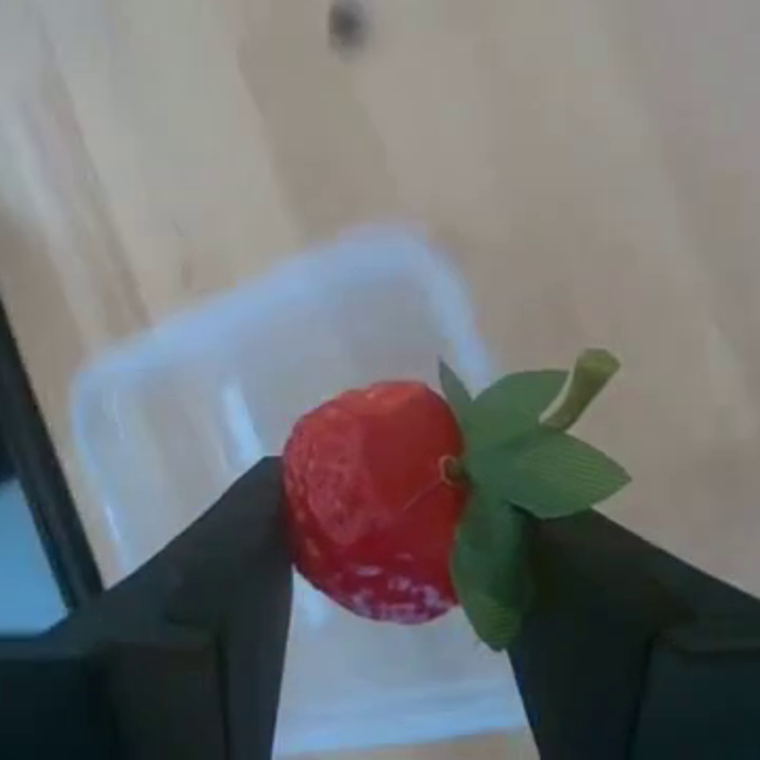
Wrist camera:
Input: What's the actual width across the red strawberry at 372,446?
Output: Probably around 2.3 centimeters.
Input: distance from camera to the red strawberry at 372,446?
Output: 8.7 centimeters, roughly.
